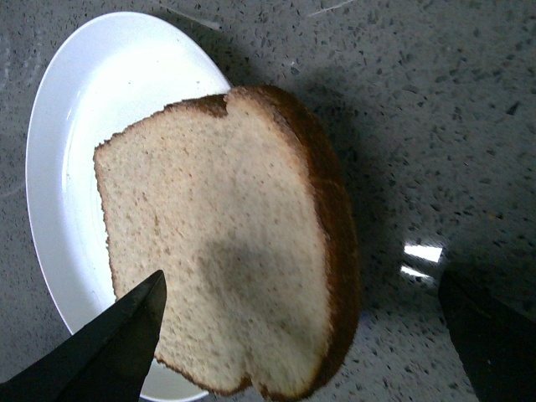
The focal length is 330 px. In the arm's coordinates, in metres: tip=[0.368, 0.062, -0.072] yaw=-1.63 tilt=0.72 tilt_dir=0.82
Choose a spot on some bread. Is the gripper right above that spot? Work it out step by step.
Bread: at (224, 196)
Where the gripper would land: (294, 279)
Gap right in the picture ≈ -0.022 m
Gap up in the picture ≈ 0.025 m
Picture right, in the arm's axes = (cos(yaw), sin(yaw)) = (cos(-1.63), sin(-1.63)) = (-0.059, -0.998)
Picture up, in the arm's axes = (-sin(yaw), cos(yaw)) = (0.998, -0.059)
Move = gap right · picture right + gap up · picture up = -0.022 · (-0.059, -0.998) + 0.025 · (0.998, -0.059) = (0.026, 0.020) m
New position = tip + move = (0.368, 0.062) + (0.026, 0.020) = (0.394, 0.082) m
Distance to move = √(0.026² + 0.020²) = 0.033 m
Lined up (within 0.02 m)? 0.033 ≥ 0.02, so no
